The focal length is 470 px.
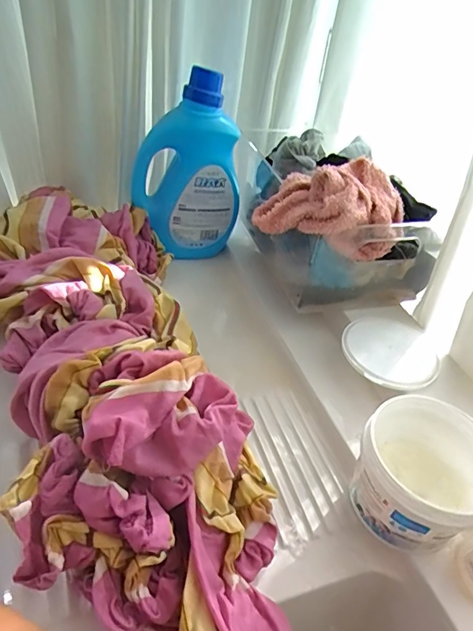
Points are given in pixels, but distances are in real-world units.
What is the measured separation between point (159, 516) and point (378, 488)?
197mm

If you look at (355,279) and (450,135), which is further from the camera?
(450,135)

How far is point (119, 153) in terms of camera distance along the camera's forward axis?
797mm

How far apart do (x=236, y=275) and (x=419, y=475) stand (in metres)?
0.49

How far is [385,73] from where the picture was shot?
79.5 centimetres

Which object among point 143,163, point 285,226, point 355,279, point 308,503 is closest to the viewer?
point 308,503

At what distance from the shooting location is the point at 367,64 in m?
0.77

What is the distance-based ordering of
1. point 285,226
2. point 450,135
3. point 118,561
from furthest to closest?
1. point 450,135
2. point 285,226
3. point 118,561

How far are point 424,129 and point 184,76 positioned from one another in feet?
1.54

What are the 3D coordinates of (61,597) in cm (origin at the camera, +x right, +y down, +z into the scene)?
(-14.3, 23.1, 38.1)

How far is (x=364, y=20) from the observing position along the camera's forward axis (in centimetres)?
72.2

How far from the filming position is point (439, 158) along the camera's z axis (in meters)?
0.93

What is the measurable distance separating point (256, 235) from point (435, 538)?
517 millimetres

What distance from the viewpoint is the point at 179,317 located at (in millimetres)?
547

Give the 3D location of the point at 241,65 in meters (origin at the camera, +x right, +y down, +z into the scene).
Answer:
(0.009, -0.417, 0.778)

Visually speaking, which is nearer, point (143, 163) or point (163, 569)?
point (163, 569)

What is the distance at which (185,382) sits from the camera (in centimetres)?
39.4

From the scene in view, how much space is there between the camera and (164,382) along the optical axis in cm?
38.4

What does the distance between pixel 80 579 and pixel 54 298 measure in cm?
28.0

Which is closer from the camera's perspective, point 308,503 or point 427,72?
point 308,503

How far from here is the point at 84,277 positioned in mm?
558

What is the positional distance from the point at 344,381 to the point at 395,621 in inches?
10.87

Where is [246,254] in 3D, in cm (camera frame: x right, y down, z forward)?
(1.8, -11.2, 86.0)
